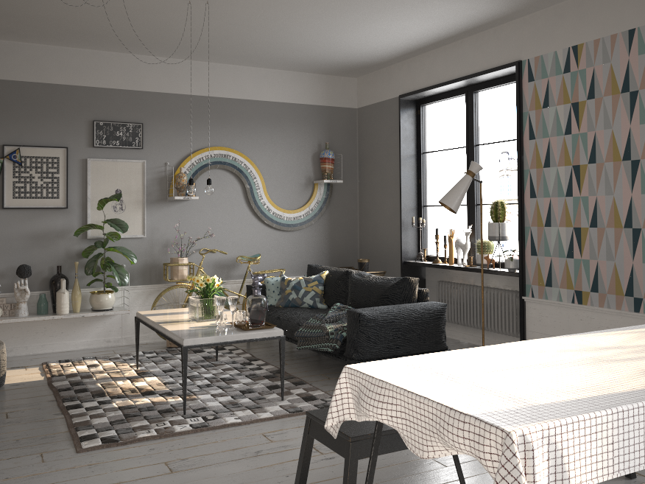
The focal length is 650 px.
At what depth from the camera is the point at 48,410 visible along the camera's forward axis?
4517mm

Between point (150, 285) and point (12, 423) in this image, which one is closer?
point (12, 423)

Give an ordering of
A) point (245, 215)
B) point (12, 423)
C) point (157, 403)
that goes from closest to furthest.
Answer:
point (12, 423) → point (157, 403) → point (245, 215)

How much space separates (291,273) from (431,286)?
1.61m

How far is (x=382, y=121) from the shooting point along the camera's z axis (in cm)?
748

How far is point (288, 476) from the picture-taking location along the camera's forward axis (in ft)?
11.0

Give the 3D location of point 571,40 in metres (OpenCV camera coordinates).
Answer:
(1.97, -1.59, 5.04)

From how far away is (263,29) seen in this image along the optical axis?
5.82 meters

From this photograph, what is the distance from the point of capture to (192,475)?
134 inches

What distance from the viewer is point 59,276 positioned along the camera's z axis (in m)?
6.30

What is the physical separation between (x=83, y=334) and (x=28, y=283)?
732 millimetres

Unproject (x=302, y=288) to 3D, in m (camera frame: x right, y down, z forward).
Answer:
(-0.20, 0.45, 6.38)

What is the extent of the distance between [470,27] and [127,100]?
11.5 ft

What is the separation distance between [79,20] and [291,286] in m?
3.08

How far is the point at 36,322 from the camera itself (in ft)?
20.9

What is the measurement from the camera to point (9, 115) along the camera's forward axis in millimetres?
6185

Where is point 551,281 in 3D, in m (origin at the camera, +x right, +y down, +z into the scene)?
(1.87, 0.32, 5.34)

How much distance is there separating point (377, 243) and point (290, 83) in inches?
84.0

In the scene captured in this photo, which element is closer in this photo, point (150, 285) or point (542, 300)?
point (542, 300)

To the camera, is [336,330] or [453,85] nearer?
[336,330]

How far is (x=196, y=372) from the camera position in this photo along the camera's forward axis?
548 cm

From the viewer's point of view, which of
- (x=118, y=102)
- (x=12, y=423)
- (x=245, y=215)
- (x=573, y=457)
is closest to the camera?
(x=573, y=457)

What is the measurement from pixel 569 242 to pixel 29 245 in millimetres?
4920
